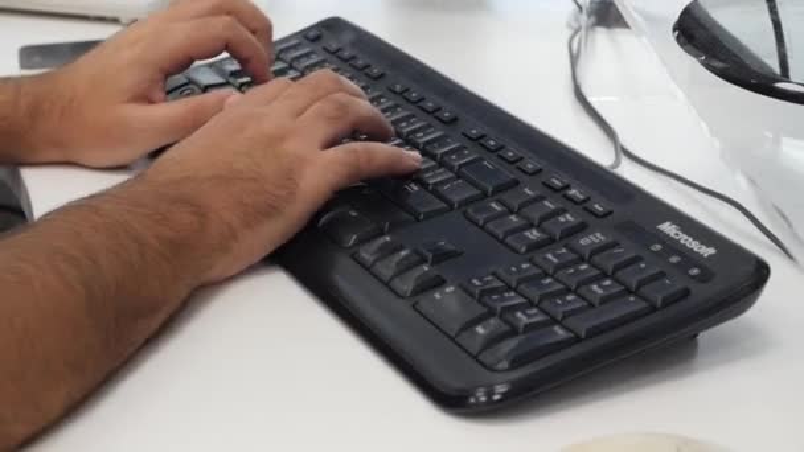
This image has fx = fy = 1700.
Estimate the physical length of the keyboard key at pixel (526, 348) from the picture. [cm] Round it.

4

Let me check the distance from the black keyboard at pixel (491, 241) to the keyboard key at pixel (526, 348). [cm] Round it.

8

